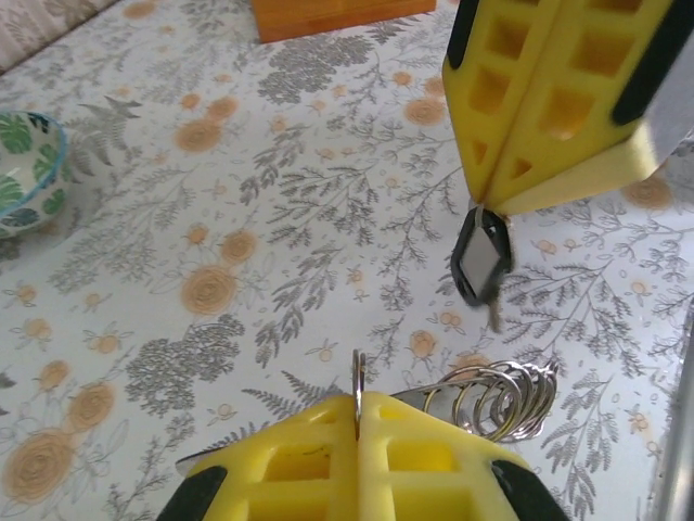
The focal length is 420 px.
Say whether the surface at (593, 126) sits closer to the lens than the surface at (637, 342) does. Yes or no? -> yes
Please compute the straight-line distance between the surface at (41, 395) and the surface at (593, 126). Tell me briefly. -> About 34.4 cm.
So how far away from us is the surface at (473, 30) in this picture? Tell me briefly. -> Maybe 10.2 cm.
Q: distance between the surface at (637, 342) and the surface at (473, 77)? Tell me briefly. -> Roughly 25.8 cm in a straight line.
